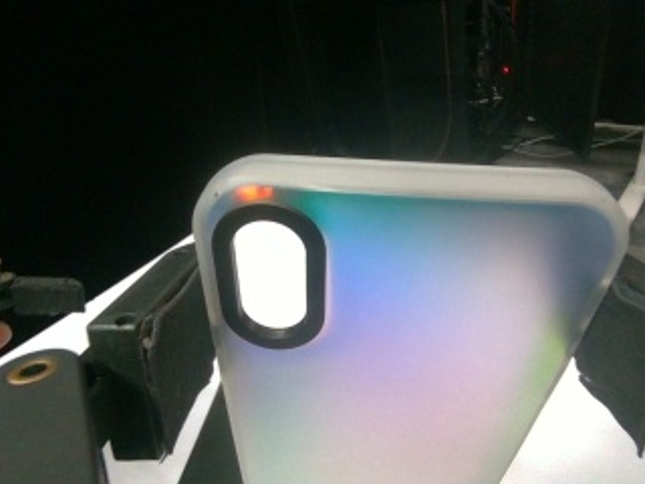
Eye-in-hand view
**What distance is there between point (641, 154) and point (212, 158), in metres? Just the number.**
1.414

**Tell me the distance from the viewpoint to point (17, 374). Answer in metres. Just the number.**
0.063

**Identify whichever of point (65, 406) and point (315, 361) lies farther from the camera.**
point (315, 361)

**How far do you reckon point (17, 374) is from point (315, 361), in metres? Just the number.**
0.045

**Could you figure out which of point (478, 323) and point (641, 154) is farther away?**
point (641, 154)

